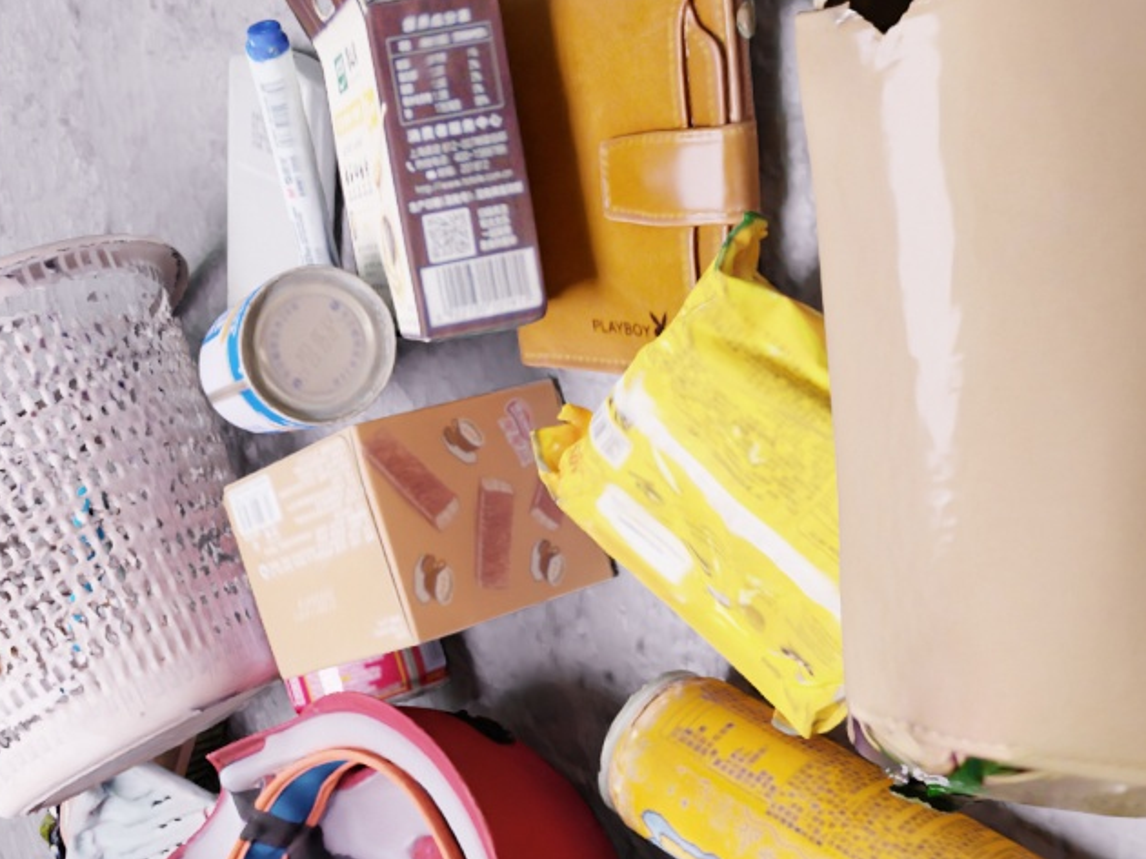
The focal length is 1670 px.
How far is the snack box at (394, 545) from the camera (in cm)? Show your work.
Opposite edges: (223, 506), (563, 406)
True span: about 12.9 cm
Apparent span = sqrt((563 - 223)^2 + (506 - 406)^2) = 354 px
Distance from the camera = focal length * true span / apparent span = 1670 * 12.9 / 354 = 60.9 cm
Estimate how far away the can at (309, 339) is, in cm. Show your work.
Opposite edges: (200, 349), (396, 349)
True span: about 7.2 cm
Apparent span = 396 - 200 = 196 px
Distance from the camera = focal length * true span / apparent span = 1670 * 7.2 / 196 = 61.3 cm
